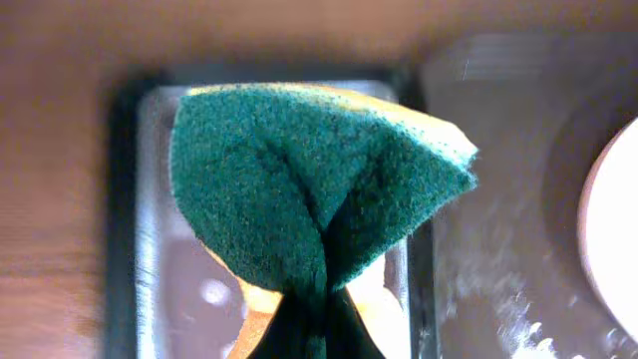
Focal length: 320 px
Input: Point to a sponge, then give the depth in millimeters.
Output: (x=300, y=189), 88 mm
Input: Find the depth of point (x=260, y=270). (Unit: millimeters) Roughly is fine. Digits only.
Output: 89
